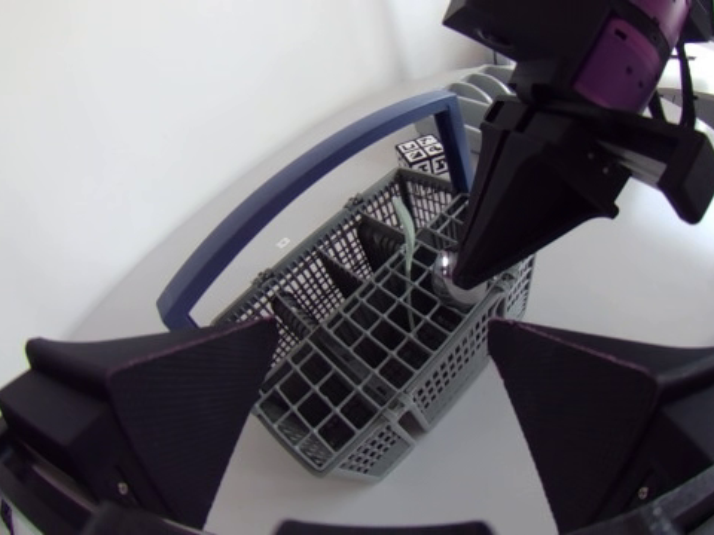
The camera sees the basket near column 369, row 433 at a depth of 168 mm.
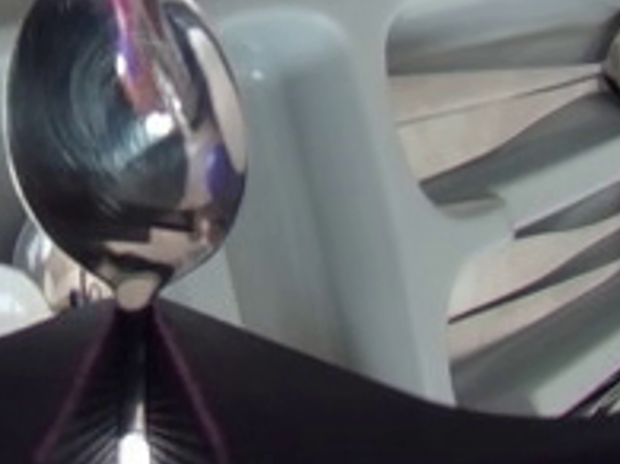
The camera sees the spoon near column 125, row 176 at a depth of 100 mm.
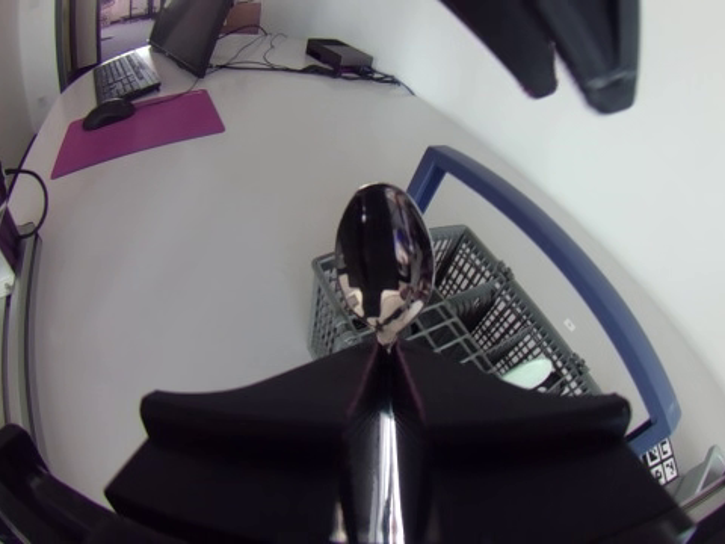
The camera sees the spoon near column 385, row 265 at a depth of 96 mm.
